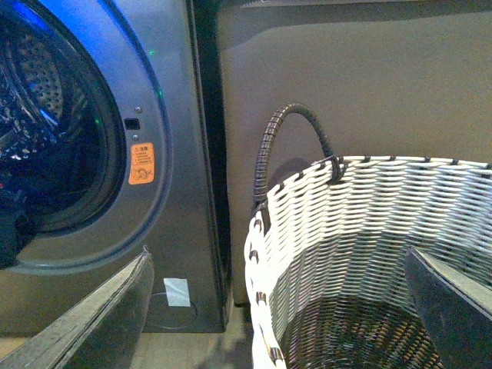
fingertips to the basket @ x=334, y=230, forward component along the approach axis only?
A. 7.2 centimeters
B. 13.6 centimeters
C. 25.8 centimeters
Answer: C
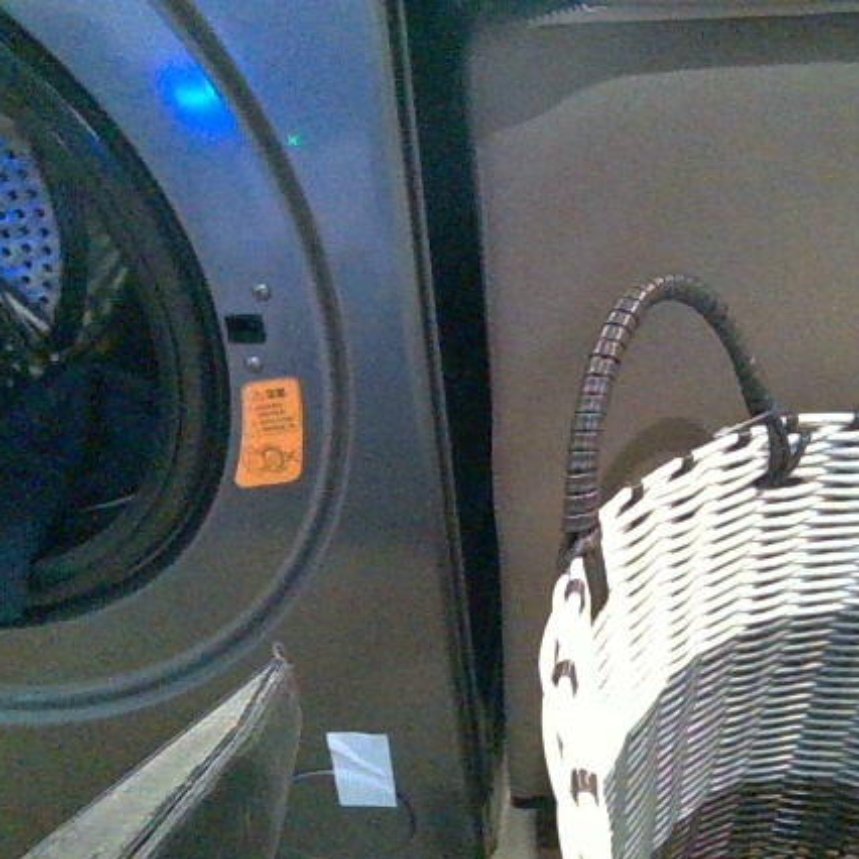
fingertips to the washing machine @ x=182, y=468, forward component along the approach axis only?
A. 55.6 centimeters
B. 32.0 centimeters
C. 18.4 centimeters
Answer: B
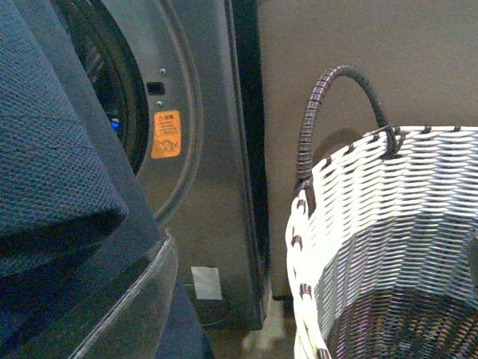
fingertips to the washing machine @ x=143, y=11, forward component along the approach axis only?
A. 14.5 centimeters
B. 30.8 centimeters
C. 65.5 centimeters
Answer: B
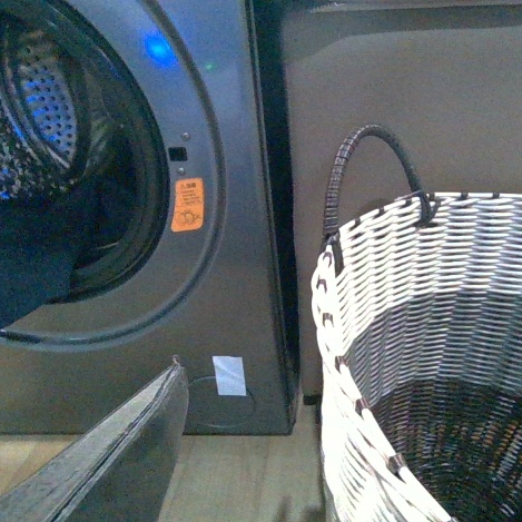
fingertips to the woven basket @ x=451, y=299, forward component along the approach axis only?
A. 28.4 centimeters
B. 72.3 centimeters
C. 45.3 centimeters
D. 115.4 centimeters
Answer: A
